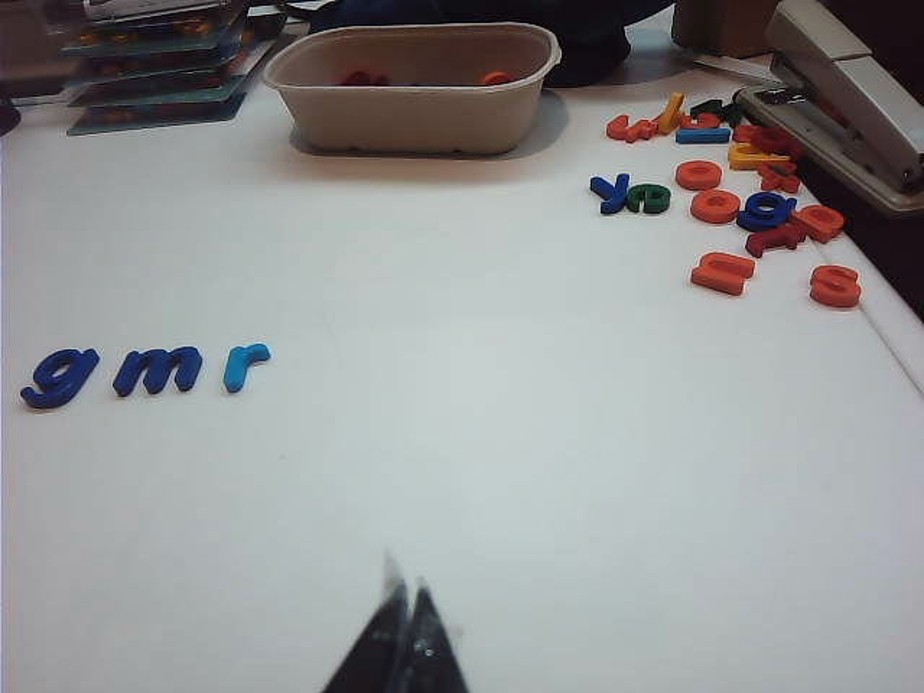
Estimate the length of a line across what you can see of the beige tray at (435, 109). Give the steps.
Actual span ≈ 16.0 cm
Opposite edges: (276, 88), (540, 88)
Span in the image = 540 - 276 = 264 px
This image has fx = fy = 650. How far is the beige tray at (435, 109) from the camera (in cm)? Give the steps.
Depth = focal length * actual span / span in the image = 650 * 16.0 / 264 = 39.4 cm
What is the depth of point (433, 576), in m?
0.21
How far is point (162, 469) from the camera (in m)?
0.25
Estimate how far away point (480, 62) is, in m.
0.47
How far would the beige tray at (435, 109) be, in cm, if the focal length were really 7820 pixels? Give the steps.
Depth = focal length * actual span / span in the image = 7820 * 16.0 / 264 = 473.9 cm
